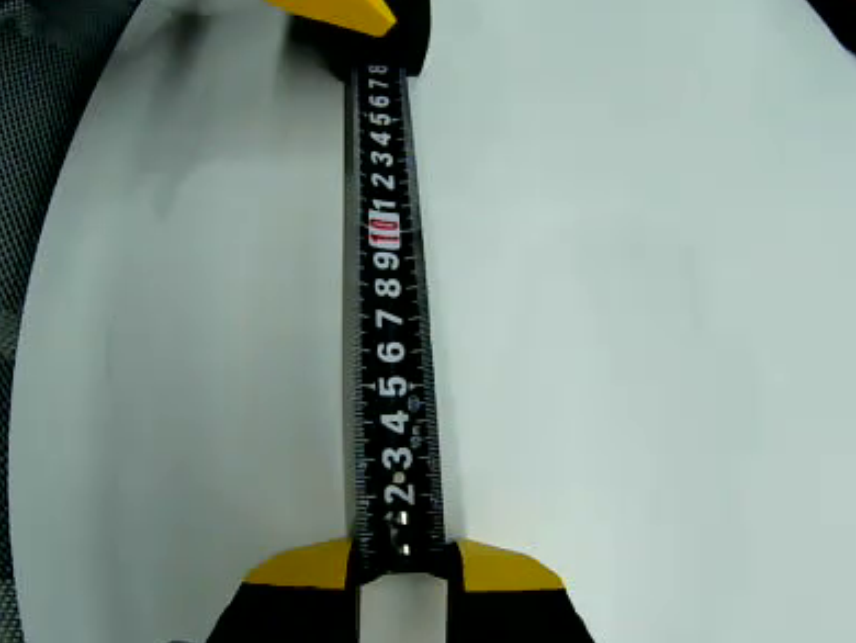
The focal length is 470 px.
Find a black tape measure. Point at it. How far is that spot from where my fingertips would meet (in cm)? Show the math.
Where the fingertips would meet: at (418, 522), depth ≈ 12.5 cm
Black tape measure: at (396, 477), depth ≈ 11.2 cm
Ahead = object depth - fingertip depth = 11.2 - 12.5 = -1.3 cm
Right of the fingertips ≈ -0.6 cm
Down from the fingertips ≈ -2.0 cm
Distance = √(ahead² + right² + down²) = √((-1.3)² + (-0.6)² + (-2.0)²) = 2.5 cm
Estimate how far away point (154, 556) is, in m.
0.121
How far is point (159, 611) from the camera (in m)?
0.115
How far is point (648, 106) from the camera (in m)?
0.176
